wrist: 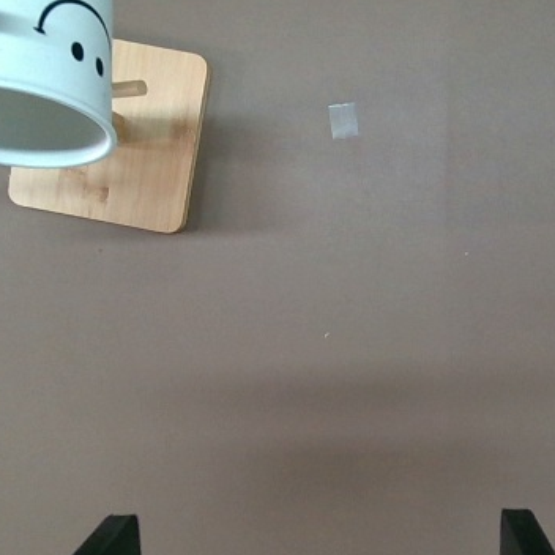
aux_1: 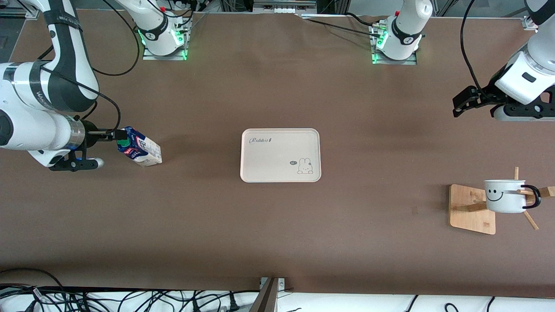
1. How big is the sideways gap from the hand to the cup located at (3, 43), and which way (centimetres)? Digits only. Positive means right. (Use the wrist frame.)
-14.3
